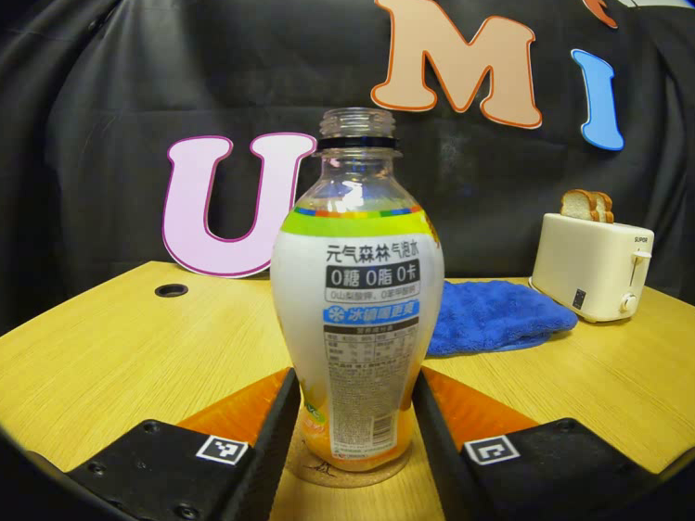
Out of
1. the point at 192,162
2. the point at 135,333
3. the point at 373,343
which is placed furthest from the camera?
the point at 192,162

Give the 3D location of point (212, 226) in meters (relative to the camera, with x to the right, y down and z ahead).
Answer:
(-0.252, -0.068, 0.510)

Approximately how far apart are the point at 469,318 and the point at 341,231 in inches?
11.43

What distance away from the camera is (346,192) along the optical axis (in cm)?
8.8

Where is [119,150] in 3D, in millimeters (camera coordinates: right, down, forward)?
(-469, -240, 428)

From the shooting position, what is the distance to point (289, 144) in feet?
1.537

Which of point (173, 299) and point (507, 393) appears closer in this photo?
point (507, 393)

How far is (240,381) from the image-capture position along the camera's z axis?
23.4cm

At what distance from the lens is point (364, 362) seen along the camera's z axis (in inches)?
3.54

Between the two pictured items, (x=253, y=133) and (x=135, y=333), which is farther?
(x=253, y=133)

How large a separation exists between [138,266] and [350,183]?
57.4 centimetres

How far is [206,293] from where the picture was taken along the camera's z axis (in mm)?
411

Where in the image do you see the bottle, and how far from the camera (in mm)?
(357, 299), 80 mm

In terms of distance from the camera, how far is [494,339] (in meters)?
0.282

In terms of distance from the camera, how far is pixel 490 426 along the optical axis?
0.260ft

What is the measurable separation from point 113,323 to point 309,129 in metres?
0.463

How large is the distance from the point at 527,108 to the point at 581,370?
0.579 meters

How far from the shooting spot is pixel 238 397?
0.109 meters
